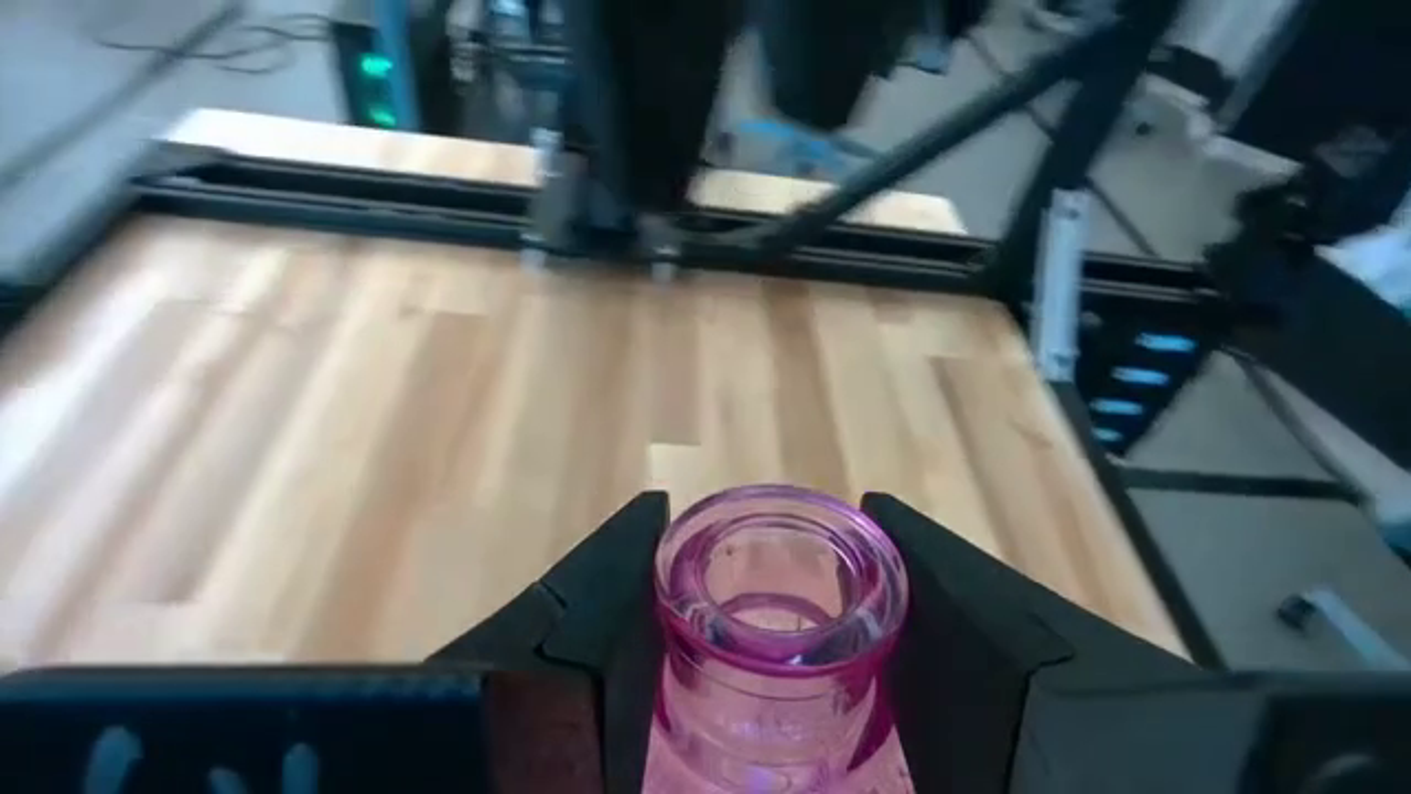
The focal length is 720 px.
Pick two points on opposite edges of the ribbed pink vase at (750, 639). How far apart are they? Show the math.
Physical span ≈ 2.6 cm
Edge pixels: (666, 639), (894, 639)
Span in the image = 894 - 666 = 228 px
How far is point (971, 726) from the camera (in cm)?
7.1
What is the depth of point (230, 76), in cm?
260.9
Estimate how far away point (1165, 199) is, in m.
3.024
